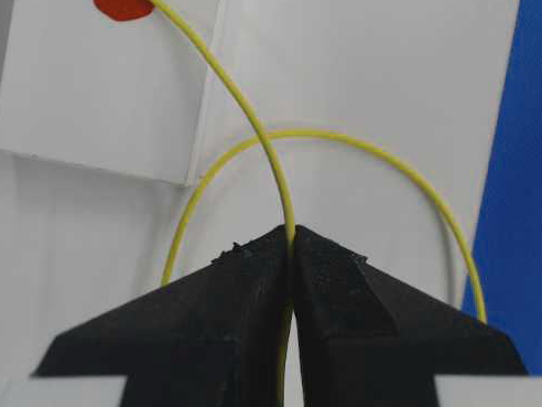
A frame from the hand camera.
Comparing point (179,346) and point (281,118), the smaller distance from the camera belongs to point (179,346).
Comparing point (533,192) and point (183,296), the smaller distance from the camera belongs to point (183,296).
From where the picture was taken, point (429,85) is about 21.8 cm away.
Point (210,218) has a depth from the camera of 21.7 cm.
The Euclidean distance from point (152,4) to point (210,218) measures 6.5 cm.
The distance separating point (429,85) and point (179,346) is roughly 16.3 cm.
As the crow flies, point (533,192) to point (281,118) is 8.5 cm.
